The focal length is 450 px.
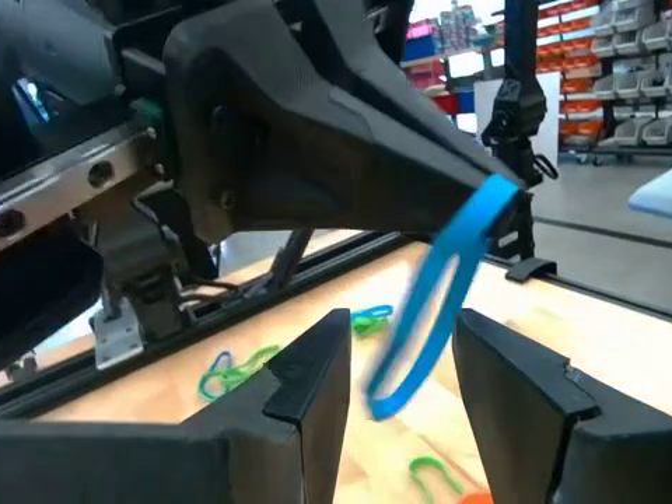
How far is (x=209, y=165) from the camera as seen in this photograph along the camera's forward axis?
0.358ft

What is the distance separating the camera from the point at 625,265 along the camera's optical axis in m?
1.90

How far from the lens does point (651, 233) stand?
2101 mm

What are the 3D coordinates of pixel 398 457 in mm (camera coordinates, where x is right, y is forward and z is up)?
(44, 315, -144)

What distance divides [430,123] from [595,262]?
2217 mm

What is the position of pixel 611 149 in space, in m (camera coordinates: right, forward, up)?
(1.972, 3.115, 0.738)

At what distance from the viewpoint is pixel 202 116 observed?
0.333 ft

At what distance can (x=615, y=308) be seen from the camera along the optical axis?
0.40 meters

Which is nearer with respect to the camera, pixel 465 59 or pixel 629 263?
pixel 629 263

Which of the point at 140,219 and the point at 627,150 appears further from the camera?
the point at 627,150

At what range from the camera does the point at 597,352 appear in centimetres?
35.4

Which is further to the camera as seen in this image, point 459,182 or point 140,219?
point 140,219

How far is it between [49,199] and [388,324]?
0.41 m

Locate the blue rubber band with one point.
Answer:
(434, 303)

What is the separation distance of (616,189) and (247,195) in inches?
124.64

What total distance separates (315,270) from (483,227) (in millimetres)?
524

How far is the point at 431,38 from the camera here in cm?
409.4

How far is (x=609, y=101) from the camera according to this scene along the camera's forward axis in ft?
10.37
